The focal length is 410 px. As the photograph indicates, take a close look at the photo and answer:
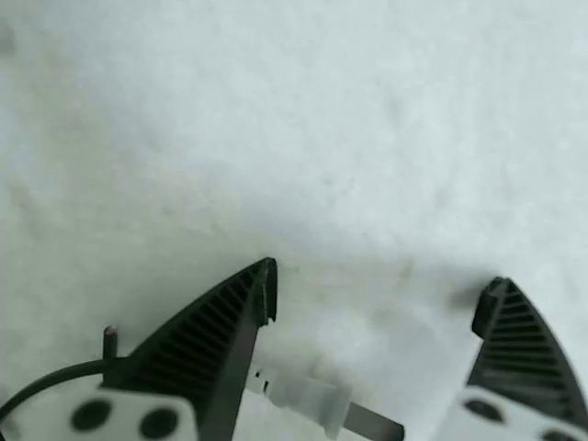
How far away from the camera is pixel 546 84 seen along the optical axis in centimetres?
10.6

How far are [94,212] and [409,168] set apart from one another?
0.09 m

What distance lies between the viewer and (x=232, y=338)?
3.74 inches

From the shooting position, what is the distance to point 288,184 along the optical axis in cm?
11.6

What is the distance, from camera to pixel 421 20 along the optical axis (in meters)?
0.10

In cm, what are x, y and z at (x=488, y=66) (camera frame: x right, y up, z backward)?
(4.8, 3.9, -10.6)

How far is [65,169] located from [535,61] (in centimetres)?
13.0

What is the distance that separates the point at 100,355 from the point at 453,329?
0.366 ft

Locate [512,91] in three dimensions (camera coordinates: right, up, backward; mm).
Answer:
(54, 33, -107)

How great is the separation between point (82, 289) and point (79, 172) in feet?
0.12

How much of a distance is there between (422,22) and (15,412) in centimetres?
17.6

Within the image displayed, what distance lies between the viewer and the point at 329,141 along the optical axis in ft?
0.37

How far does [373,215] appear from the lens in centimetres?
11.8

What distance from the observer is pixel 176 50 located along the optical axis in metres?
0.11

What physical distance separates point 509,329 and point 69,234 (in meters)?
0.12

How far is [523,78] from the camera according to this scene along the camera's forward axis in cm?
10.6

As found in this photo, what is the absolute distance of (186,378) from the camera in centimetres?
8.7

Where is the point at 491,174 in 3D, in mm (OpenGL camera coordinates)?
(51, 13, -112)
